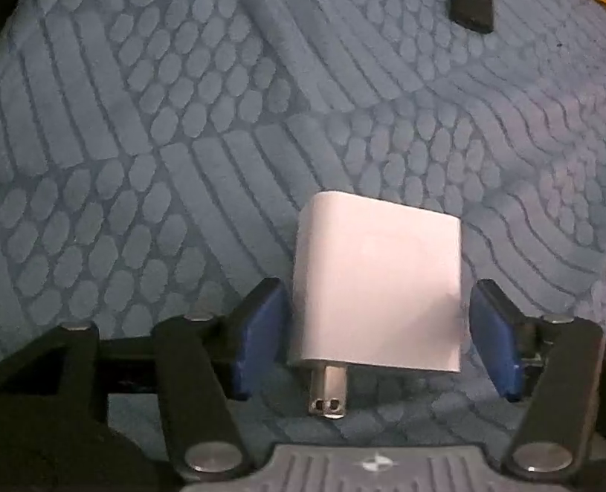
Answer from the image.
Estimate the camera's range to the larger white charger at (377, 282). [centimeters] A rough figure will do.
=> 14cm
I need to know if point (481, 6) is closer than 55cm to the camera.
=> Yes
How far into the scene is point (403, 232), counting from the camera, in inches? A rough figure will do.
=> 6in
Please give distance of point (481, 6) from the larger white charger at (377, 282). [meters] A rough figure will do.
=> 0.18m
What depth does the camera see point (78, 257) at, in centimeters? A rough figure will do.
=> 16cm
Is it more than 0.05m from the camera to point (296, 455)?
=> Yes
